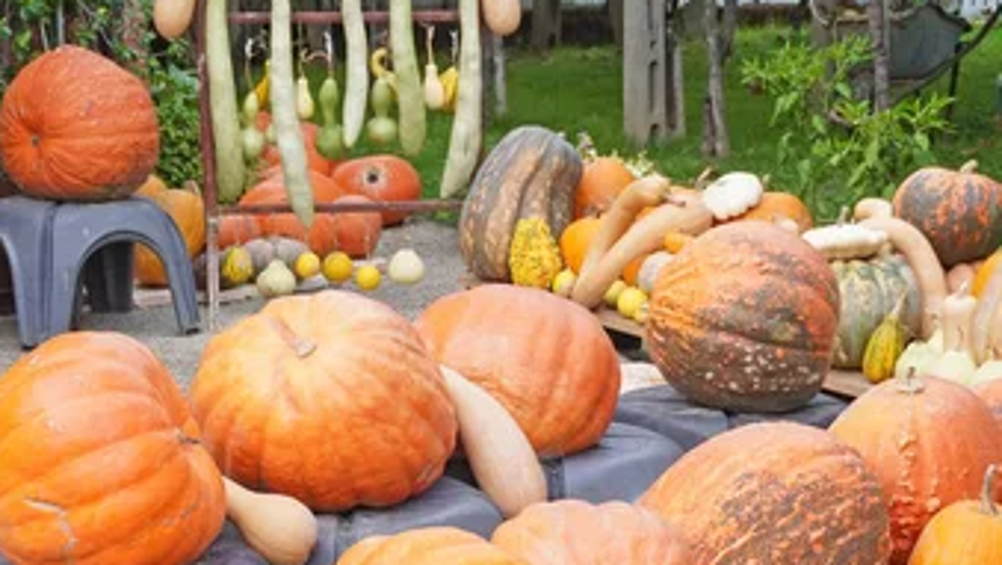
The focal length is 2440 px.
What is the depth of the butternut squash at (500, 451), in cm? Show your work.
Endpoints: (444, 366), (518, 514)
Real size ~ 35.0 cm
Apparent size = sqrt((518 - 444)**2 + (514 - 366)**2) = 165 px
Depth = focal length * real size / apparent size = 2440 * 35.0 / 165 = 517.6 cm
